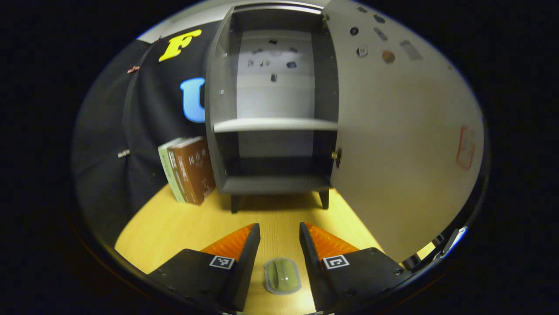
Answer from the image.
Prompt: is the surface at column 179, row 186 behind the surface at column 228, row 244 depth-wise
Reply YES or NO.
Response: YES

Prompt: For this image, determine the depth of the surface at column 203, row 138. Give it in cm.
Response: Roughly 49.9 centimeters

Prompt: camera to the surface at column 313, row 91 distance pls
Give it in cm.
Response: Roughly 57.2 centimeters

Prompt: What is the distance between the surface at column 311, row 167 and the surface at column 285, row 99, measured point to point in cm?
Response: Roughly 35.9 centimeters

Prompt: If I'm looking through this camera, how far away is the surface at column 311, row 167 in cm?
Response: Roughly 53.7 centimeters

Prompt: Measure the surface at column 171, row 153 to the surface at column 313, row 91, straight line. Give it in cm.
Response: Roughly 65.7 centimeters

